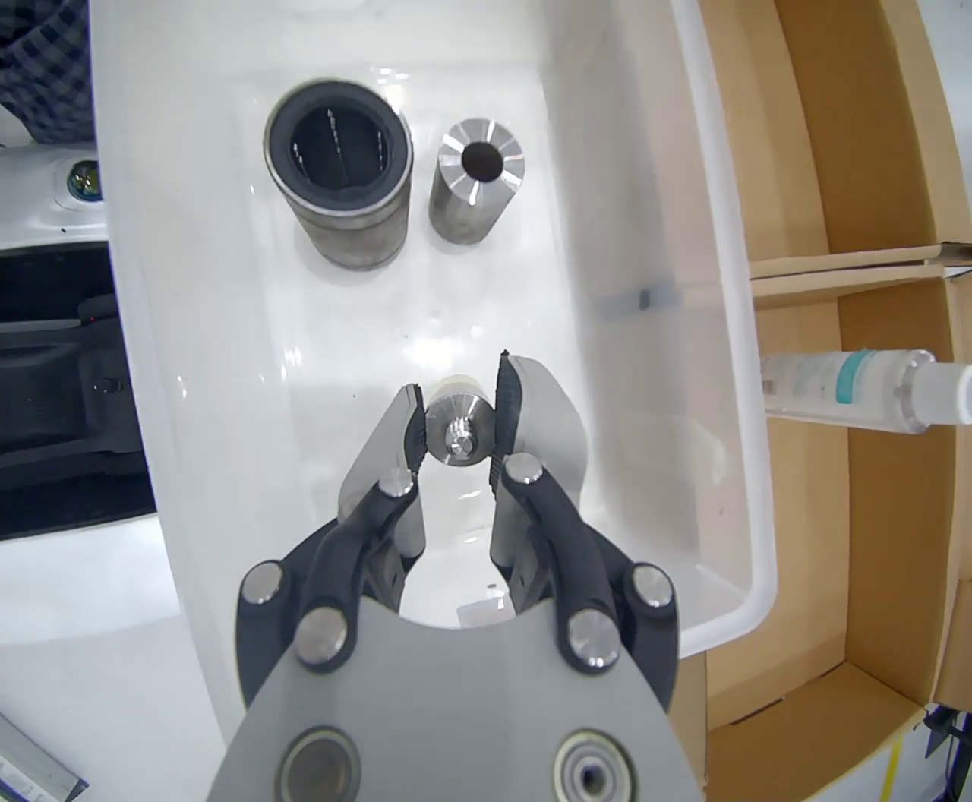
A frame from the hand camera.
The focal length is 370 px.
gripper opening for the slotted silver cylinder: 35 mm
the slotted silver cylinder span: 59 mm
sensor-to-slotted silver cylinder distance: 153 mm
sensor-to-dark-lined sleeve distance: 126 mm
